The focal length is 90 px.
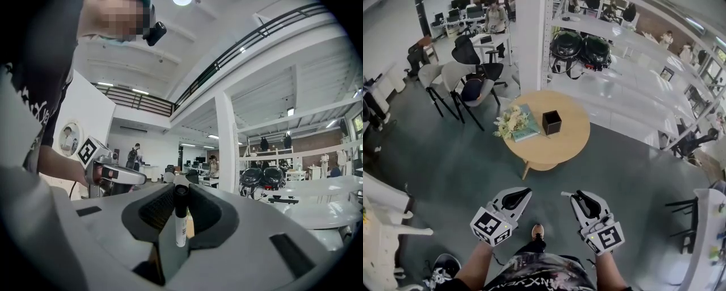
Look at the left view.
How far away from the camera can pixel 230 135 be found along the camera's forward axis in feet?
3.907

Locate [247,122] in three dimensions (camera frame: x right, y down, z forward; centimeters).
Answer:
(261.7, -86.6, 287.7)

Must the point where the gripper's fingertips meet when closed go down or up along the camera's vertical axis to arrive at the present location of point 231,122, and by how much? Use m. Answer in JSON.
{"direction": "up", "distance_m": 0.399}

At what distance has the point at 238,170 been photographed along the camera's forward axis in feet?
3.635

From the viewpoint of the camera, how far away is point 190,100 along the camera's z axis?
84.94 inches

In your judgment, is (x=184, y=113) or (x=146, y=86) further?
(x=146, y=86)

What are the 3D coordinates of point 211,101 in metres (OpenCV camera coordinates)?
(0.633, -0.922, 1.685)

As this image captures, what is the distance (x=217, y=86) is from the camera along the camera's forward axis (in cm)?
145.9

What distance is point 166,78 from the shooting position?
4716mm

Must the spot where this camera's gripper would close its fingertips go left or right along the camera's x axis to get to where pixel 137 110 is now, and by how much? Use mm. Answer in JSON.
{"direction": "left", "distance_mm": 1713}

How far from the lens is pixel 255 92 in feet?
4.600

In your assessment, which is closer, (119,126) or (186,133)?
(119,126)

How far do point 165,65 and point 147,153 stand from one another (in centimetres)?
494.8

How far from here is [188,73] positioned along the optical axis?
3.727 meters

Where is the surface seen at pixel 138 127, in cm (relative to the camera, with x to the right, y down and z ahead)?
(-210.9, -78.3, 388.8)

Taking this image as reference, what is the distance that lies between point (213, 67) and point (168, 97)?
12.574 ft

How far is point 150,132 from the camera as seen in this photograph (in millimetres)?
4184

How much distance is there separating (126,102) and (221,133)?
3.540 m

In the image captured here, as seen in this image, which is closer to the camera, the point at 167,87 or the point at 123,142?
the point at 123,142

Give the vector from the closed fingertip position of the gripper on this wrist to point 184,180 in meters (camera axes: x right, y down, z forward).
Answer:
(0.052, 0.691, 1.605)

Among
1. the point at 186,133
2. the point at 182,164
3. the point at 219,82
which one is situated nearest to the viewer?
the point at 219,82

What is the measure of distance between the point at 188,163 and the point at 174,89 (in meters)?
4.519

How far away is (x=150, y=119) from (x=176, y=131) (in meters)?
1.539

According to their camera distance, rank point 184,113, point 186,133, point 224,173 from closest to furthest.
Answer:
point 224,173 → point 184,113 → point 186,133

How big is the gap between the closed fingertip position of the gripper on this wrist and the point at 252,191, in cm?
129.5

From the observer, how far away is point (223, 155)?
124.3 centimetres

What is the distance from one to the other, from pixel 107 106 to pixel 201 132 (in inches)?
157.95
